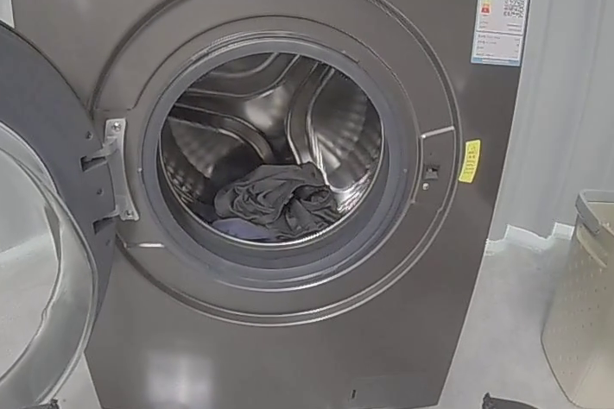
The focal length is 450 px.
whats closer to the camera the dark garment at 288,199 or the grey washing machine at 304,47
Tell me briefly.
Going with the grey washing machine.
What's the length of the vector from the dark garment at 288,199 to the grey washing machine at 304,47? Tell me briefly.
Estimated: 27.5 centimeters.
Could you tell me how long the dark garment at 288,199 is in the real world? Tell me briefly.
I'd say 19.6 centimeters.
